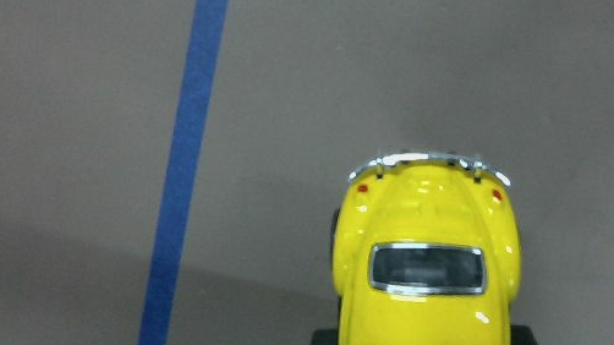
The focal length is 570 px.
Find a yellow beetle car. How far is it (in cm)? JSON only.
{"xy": [426, 240], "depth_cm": 14.0}
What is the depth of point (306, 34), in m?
0.184
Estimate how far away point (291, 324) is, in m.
0.202
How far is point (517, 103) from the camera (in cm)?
18.4
